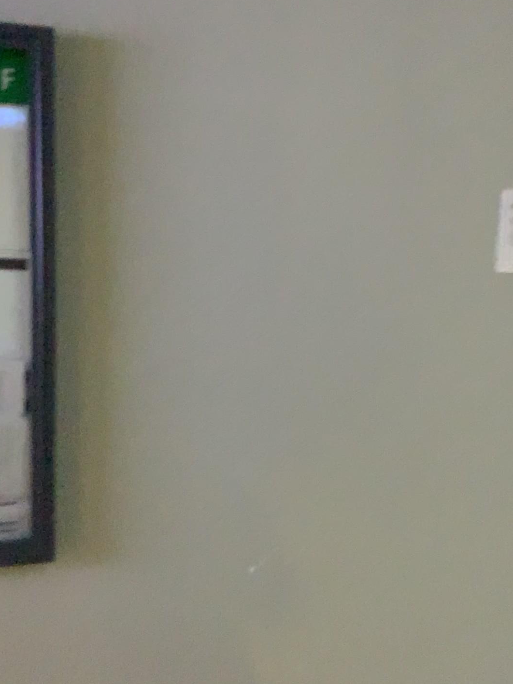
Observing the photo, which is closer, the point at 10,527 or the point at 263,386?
the point at 10,527

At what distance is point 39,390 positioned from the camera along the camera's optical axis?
1.65 metres

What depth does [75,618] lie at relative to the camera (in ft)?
5.78

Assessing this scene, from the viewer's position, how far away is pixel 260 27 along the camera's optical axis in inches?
66.7

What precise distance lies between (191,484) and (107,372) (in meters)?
0.34

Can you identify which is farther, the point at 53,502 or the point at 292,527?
the point at 292,527

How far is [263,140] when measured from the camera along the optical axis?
5.69 feet

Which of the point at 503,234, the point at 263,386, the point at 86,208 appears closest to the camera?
the point at 86,208

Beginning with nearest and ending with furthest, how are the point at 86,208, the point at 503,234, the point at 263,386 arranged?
the point at 86,208 < the point at 263,386 < the point at 503,234

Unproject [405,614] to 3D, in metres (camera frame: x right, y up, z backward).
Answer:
(0.39, -0.71, -2.02)

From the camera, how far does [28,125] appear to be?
1574 millimetres

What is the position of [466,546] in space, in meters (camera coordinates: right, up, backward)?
(0.56, -0.54, -2.05)

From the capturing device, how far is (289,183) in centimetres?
177

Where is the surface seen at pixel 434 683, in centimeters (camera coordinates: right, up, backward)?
(47, -91, -207)

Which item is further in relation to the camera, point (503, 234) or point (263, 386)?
point (503, 234)

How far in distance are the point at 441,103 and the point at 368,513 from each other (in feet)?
3.42

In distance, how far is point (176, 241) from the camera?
1.71 metres

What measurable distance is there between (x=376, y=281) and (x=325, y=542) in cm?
66

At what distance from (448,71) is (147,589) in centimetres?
145

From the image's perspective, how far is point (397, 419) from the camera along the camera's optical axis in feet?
6.36

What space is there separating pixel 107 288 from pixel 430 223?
2.68 feet

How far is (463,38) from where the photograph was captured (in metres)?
1.85

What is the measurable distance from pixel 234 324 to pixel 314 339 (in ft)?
0.67
